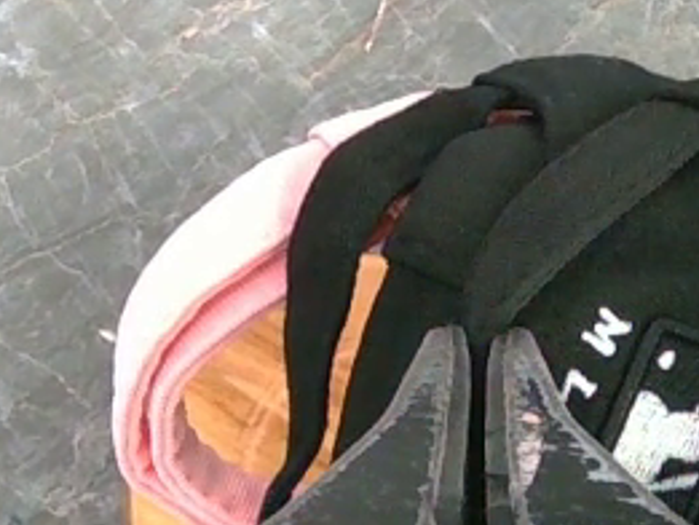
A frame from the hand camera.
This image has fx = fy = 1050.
Query: Range to the spot at pixel column 135, row 76?
Result: roughly 36.7 cm
Query: From the viewpoint of this shot, is the spot at pixel column 121, row 234 under 20 cm away? Reply YES or NO.
Result: NO
Query: Estimate how far from the lens the spot at pixel column 28, row 282 is.
Result: roughly 34.7 cm
Query: Estimate the distance that separates the spot at pixel column 52, row 269 and the spot at pixel column 167, row 341.
Result: roughly 17.6 cm
Query: The spot at pixel column 338, row 60 — depth?
Result: roughly 39.2 cm
